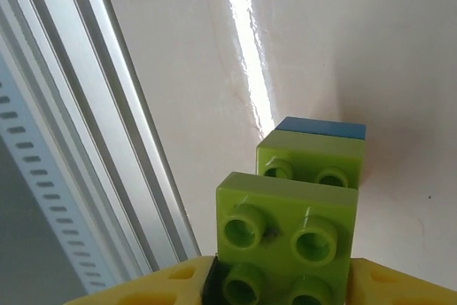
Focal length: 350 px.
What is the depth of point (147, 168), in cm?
22.5
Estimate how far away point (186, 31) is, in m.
0.176
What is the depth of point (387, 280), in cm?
7.8
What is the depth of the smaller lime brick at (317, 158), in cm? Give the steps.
True span ≈ 3.2 cm
Edge pixels: (256, 150), (361, 164)
Span in pixels = √((361 − 256)² + (164 − 150)²) = 106 px
Depth = focal length × true span ÷ span in pixels = 350 × 3.2 ÷ 106 = 10.6 cm
